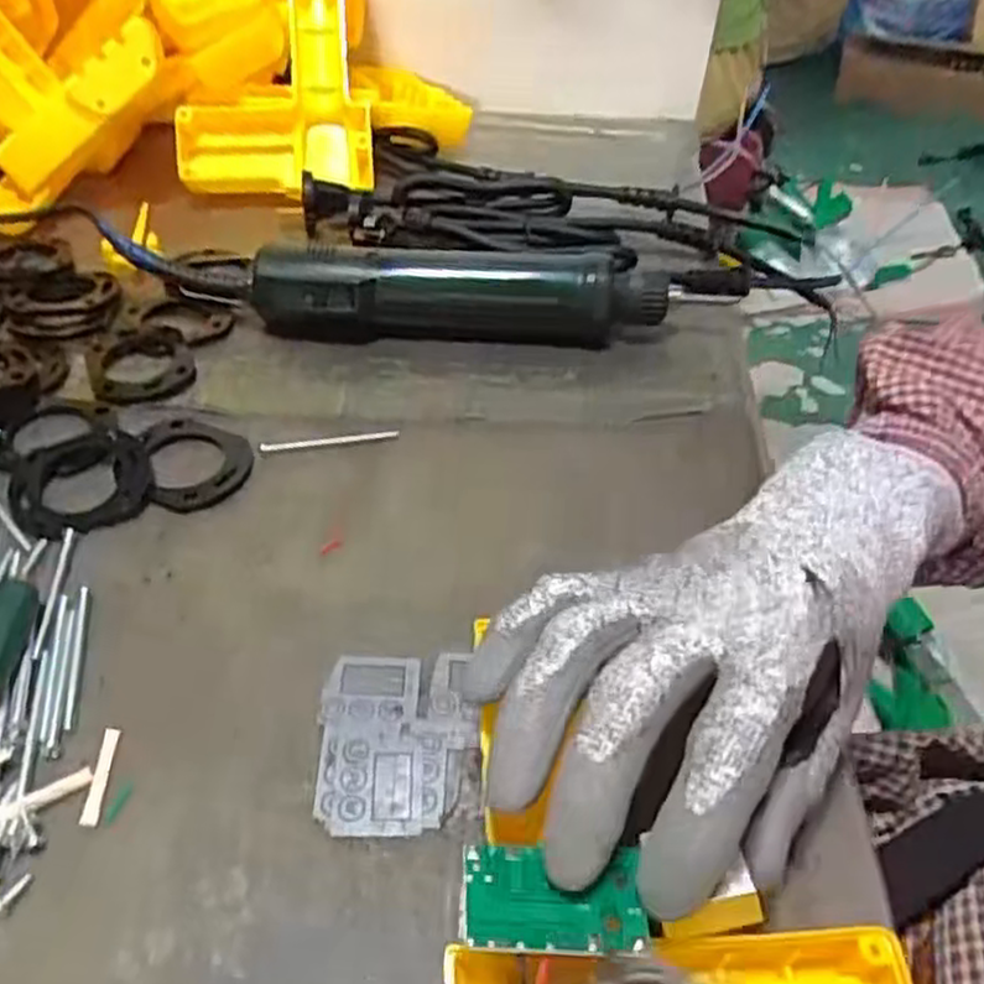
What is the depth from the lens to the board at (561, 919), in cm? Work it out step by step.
Opposite edges: (461, 912), (648, 916)
Real span across the view ≈ 4.8 cm
Span in the image = √((648 - 461)² + (916 - 912)²) = 187 px
Focal length ≈ 900 px
Depth = focal length · real span / span in the image = 900 · 4.8 / 187 = 23.1 cm
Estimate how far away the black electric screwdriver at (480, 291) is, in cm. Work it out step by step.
Opposite edges: (223, 288), (669, 298)
Real span across the view ≈ 23.3 cm
Span in the image = √((669 - 223)² + (298 - 288)²) = 446 px
Depth = focal length · real span / span in the image = 900 · 23.3 / 446 = 47.0 cm
